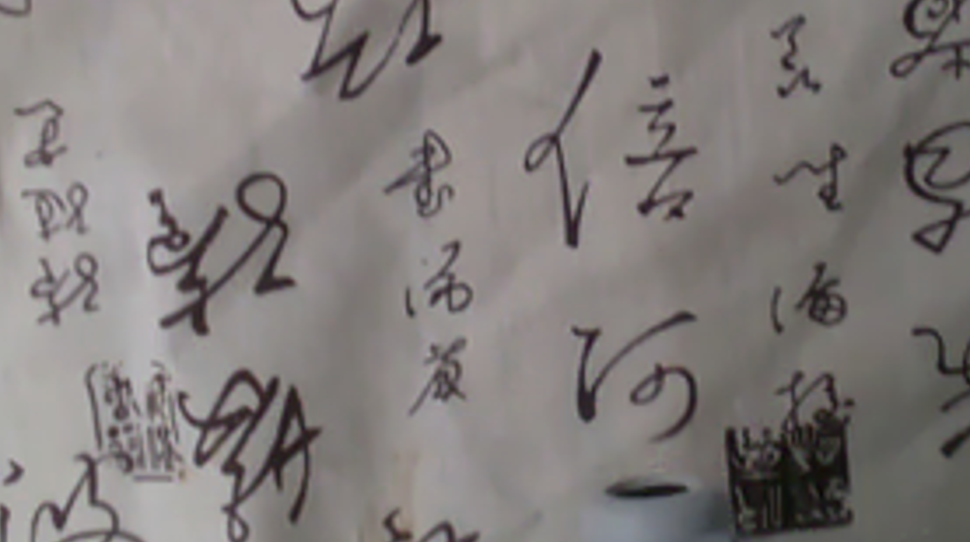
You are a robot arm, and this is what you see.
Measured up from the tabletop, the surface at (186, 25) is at 0.0 inches.
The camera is 15.8 inches above the tabletop.
